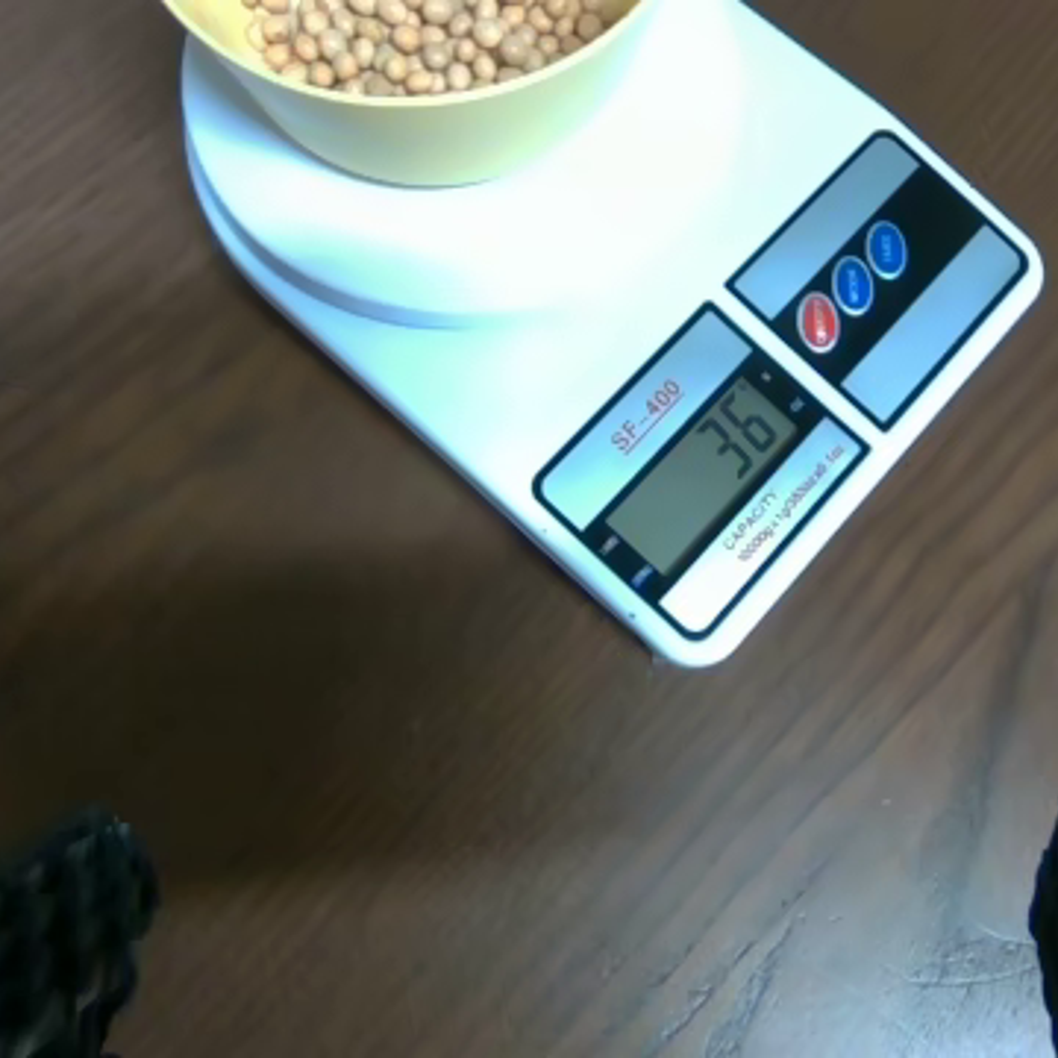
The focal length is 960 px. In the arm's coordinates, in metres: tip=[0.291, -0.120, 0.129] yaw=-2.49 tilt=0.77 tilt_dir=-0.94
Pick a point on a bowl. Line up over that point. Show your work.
Bowl: at (421, 142)
Where the gripper would land: (582, 850)
Error right in the image ≈ -0.038 m
Error up in the image ≈ 0.148 m
Image right, in the arm's axes = (cos(yaw), sin(yaw)) = (cos(-2.49), sin(-2.49)) = (-0.795, -0.606)
Image up, in the arm's axes = (-sin(yaw), cos(yaw)) = (0.606, -0.795)
Move = error right · image right + error up · image up = -0.038 · (-0.795, -0.606) + 0.148 · (0.606, -0.795) = (0.120, -0.095) m
Target = tip + move = (0.291, -0.120) + (0.120, -0.095) = (0.411, -0.215) m
Length of the move = √(0.120² + (-0.095)²) = 0.153 m
Lined up before the move (within 0.02 m)? 0.153 ≥ 0.02, so no
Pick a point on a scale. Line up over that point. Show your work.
Scale: at (668, 324)
Where the gripper would land: (582, 850)
Error right in the image ≈ 0.020 m
Error up in the image ≈ 0.125 m
Image right, in the arm's axes = (cos(yaw), sin(yaw)) = (cos(-2.49), sin(-2.49)) = (-0.795, -0.606)
Image up, in the arm's axes = (-sin(yaw), cos(yaw)) = (0.606, -0.795)
Move = error right · image right + error up · image up = 0.020 · (-0.795, -0.606) + 0.125 · (0.606, -0.795) = (0.060, -0.111) m
Target = tip + move = (0.291, -0.120) + (0.060, -0.111) = (0.351, -0.231) m
Length of the move = √(0.060² + (-0.111)²) = 0.126 m
Lined up before the move (within 0.02 m)? 0.126 ≥ 0.02, so no
